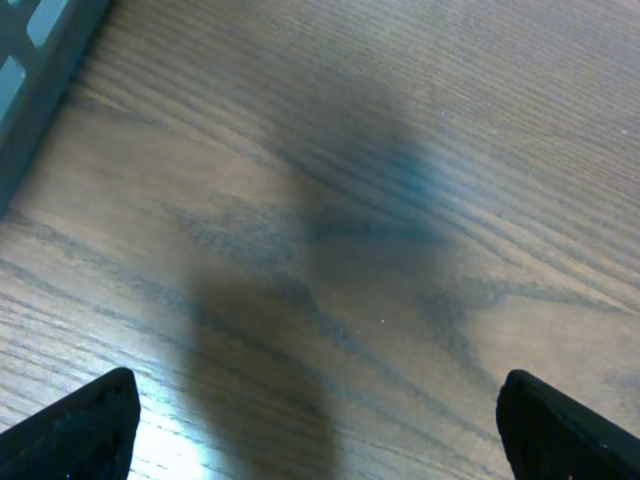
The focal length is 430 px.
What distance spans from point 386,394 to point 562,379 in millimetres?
87

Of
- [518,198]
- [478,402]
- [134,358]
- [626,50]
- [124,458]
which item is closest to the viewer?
[124,458]

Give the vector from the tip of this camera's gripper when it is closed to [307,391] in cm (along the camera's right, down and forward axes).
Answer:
(-0.3, 3.0, 8.8)

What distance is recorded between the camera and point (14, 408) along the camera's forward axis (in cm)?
16.4

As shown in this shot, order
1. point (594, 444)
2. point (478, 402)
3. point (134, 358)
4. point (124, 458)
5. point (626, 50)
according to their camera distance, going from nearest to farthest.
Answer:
1. point (594, 444)
2. point (124, 458)
3. point (134, 358)
4. point (478, 402)
5. point (626, 50)

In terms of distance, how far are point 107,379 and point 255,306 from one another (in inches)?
3.93

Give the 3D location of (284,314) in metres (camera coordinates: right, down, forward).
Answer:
(-0.015, 0.032, 0.188)

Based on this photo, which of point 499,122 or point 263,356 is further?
point 499,122

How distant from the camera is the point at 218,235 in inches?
7.50

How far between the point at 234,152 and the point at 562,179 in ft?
0.554

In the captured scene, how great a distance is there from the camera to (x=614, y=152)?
23.6 cm

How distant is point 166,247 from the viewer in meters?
0.186

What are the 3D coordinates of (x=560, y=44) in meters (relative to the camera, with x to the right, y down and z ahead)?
(0.136, -0.111, 0.246)

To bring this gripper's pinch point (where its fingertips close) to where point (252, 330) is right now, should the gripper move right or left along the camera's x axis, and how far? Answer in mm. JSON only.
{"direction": "left", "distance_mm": 27}

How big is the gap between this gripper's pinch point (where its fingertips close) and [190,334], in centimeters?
10.0

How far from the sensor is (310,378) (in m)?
0.185

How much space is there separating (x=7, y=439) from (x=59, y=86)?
0.553 ft

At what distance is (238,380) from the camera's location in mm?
180

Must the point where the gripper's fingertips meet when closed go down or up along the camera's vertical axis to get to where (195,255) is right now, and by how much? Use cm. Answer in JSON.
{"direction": "up", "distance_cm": 2.7}

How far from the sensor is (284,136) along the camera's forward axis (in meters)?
0.205

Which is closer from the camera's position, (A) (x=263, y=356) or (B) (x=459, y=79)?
(A) (x=263, y=356)

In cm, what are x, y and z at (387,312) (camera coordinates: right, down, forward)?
(3.0, 3.3, 19.6)

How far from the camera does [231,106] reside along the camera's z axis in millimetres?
204

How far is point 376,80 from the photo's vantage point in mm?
220

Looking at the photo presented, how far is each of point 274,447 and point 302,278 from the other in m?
0.071

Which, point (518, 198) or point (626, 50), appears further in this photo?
point (626, 50)
